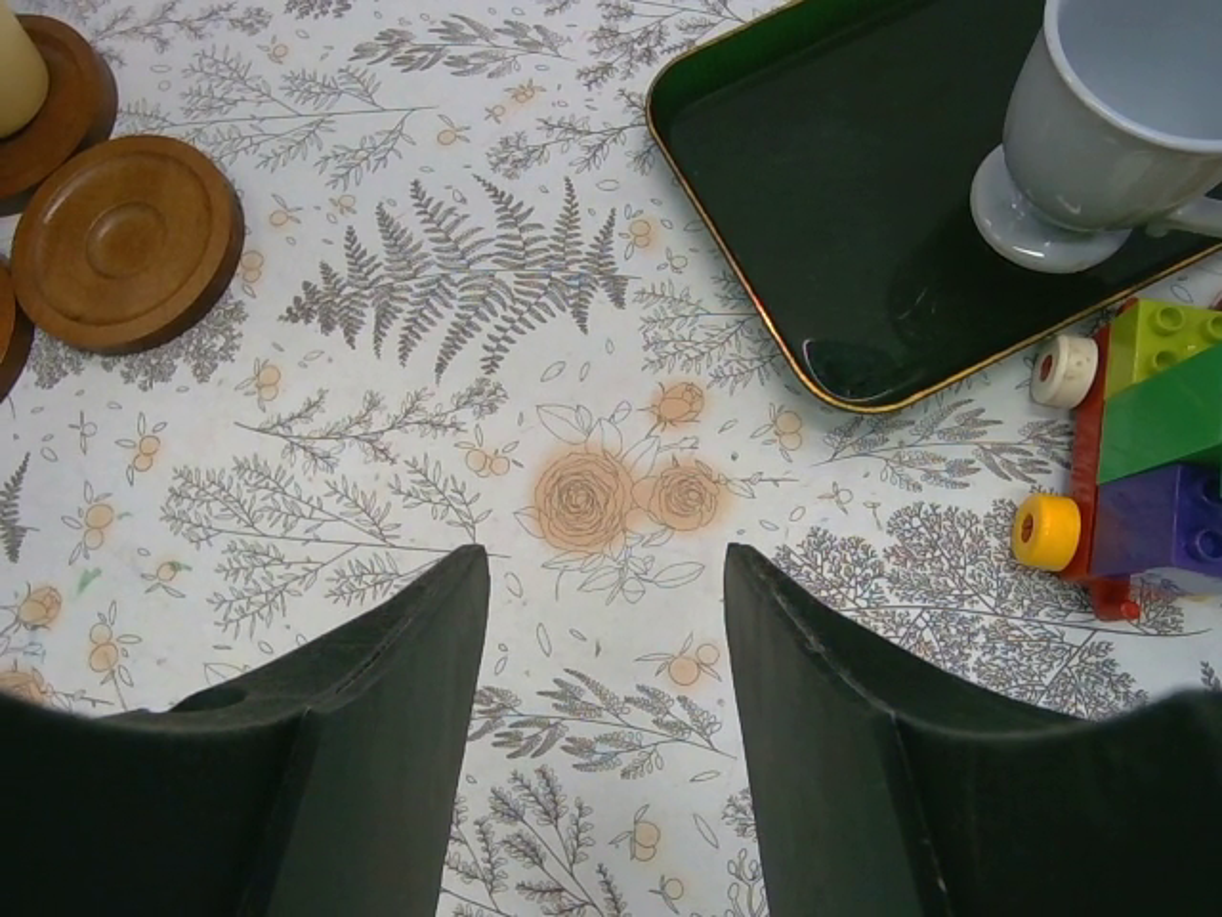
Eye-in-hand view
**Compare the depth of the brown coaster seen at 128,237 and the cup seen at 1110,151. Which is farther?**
the brown coaster

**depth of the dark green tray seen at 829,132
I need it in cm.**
33.0 centimetres.

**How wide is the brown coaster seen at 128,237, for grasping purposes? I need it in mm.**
Just about 108 millimetres.

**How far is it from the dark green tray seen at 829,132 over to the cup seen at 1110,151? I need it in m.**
Close to 0.135 metres.

